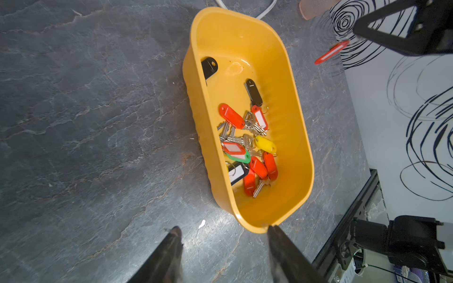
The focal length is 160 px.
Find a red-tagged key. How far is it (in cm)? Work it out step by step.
Pixel: (233, 118)
Endpoints: (219, 106), (243, 127)
Size in the image = √((243 - 219)² + (127 - 106)²) = 32 px
Real size ≈ 5.0 cm
Depth = focal length × real size / size in the image = 160 × 5.0 / 32 = 25.0 cm
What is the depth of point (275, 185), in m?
0.27
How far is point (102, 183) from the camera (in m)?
0.15
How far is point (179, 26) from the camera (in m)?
0.22
